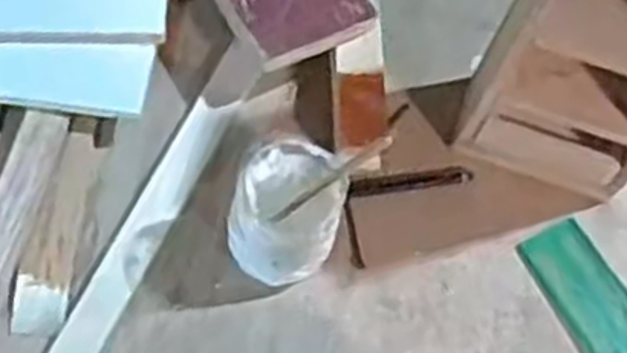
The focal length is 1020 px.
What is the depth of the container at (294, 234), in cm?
62.6
